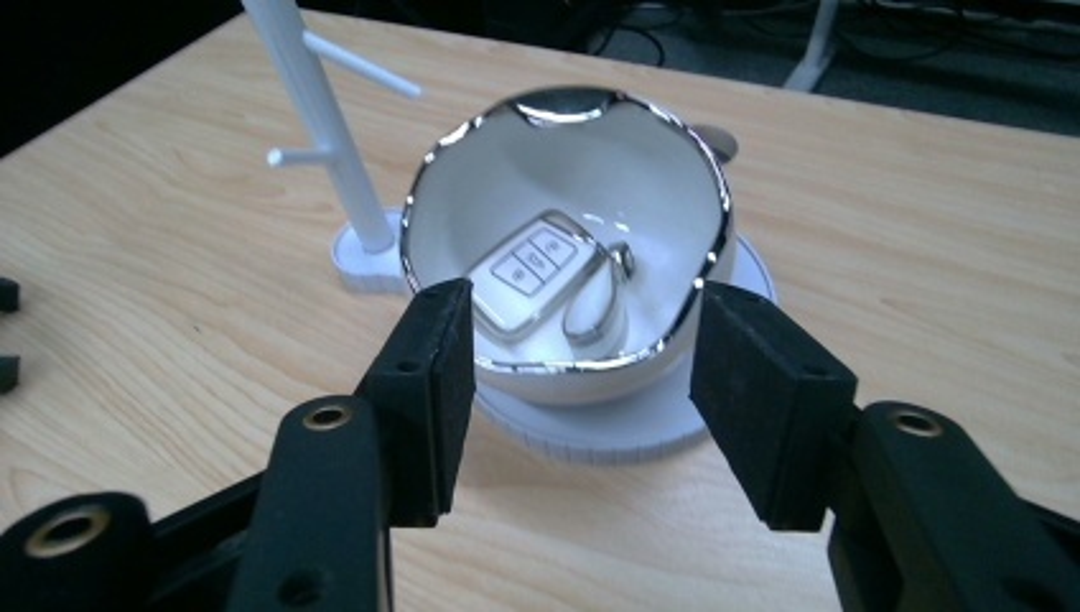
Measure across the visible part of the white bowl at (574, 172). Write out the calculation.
True size: about 12.7 cm
Edges: (485, 113), (669, 367)
Size in pixels = sqrt((669 - 485)^2 + (367 - 113)^2) = 314 px
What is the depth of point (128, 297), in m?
0.355
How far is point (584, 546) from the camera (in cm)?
22.6
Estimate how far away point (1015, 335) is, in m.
0.261
